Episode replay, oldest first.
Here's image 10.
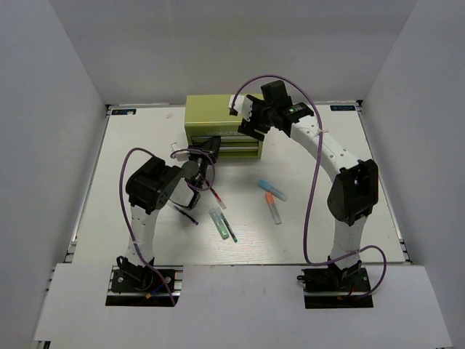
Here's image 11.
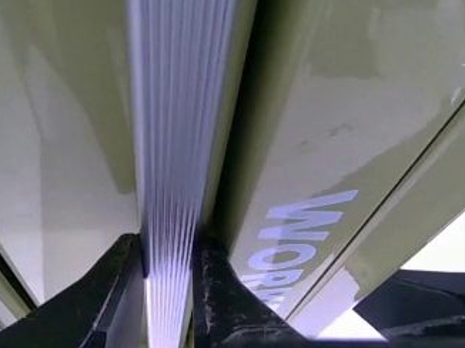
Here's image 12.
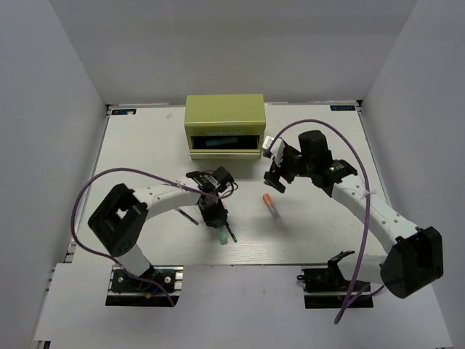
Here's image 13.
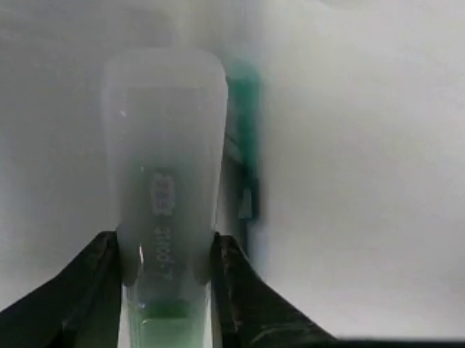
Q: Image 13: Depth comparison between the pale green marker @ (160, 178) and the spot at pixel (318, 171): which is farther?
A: the spot at pixel (318, 171)
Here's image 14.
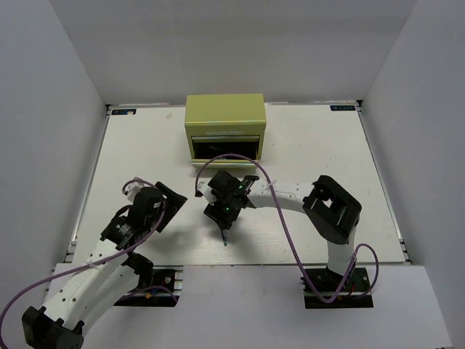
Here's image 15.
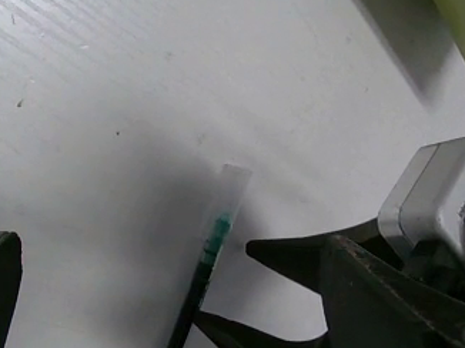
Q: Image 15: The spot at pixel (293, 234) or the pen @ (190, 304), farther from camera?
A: the spot at pixel (293, 234)
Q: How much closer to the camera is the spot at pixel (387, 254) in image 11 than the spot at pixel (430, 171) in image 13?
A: 27 millimeters
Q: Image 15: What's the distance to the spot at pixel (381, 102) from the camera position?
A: approx. 389 millimeters
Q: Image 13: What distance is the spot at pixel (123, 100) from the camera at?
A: approx. 104 millimeters
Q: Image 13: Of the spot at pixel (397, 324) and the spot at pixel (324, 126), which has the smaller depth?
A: the spot at pixel (324, 126)
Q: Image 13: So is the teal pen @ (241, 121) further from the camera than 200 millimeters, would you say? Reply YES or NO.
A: NO
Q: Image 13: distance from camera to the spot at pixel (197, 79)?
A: approx. 105 millimeters
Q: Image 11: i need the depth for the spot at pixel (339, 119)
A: approx. 91 millimeters
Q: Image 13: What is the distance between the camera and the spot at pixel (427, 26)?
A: approx. 139 millimeters
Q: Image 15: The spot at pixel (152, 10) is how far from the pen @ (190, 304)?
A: approx. 160 millimeters
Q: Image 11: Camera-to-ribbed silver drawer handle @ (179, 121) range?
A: approx. 91 millimeters
